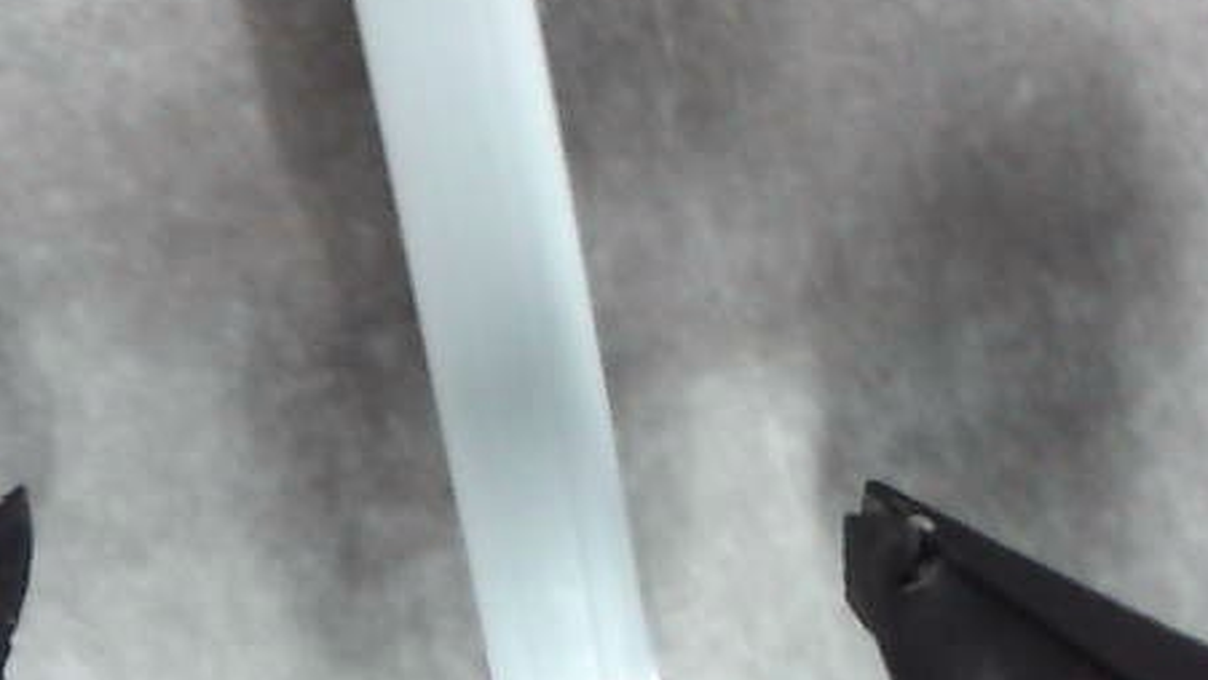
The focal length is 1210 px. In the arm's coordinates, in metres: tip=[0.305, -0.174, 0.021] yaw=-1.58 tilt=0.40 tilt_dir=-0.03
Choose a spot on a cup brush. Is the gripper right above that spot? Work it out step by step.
Cup brush: pixel (480, 285)
Going straight down, the gripper lands at: (445, 529)
Offset right in the picture: about 0.004 m
Offset up in the picture: about 0.026 m
Picture right, in the arm's axes = (cos(yaw), sin(yaw)) = (cos(-1.58), sin(-1.58)) = (-0.009, -1.000)
Picture up, in the arm's axes = (-sin(yaw), cos(yaw)) = (1.000, -0.009)
Move = offset right * picture right + offset up * picture up = 0.004 * (-0.009, -1.000) + 0.026 * (1.000, -0.009) = (0.026, -0.004) m
Goal = tip + move = (0.305, -0.174) + (0.026, -0.004) = (0.331, -0.178) m
Length of the move = sqrt(0.026^2 + (-0.004)^2) = 0.026 m
Lined up (within 0.02 m)? 0.026 >= 0.02, so no
